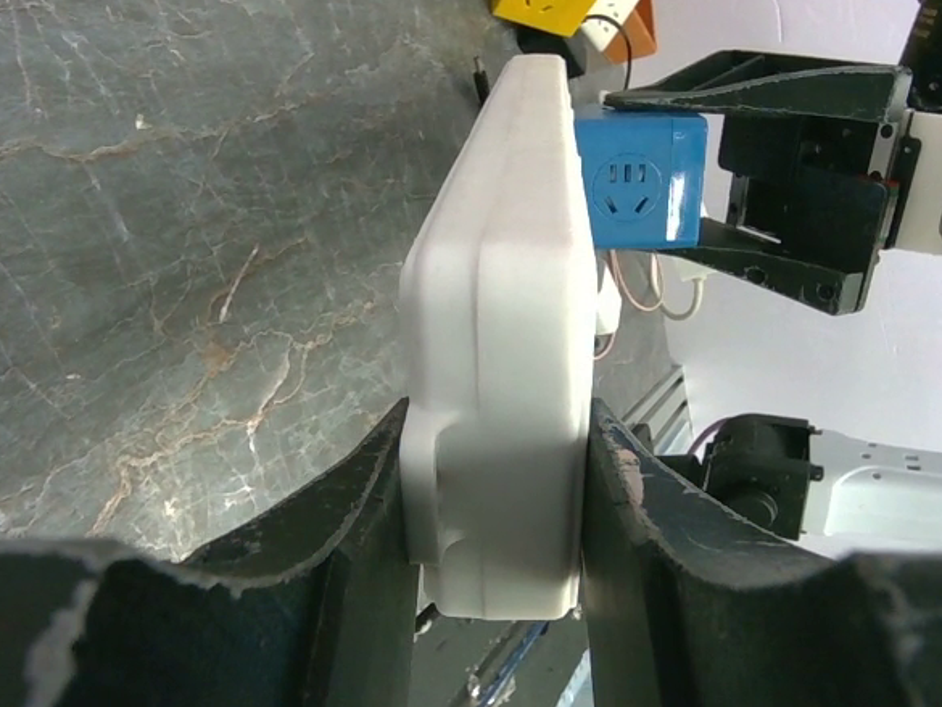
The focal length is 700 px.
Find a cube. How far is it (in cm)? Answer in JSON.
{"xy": [641, 181], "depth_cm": 30.6}
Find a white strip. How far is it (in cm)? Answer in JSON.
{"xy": [499, 343], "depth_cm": 10.7}
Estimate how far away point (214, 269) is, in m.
0.23
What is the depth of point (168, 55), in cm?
22.8
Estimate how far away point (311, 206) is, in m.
0.28
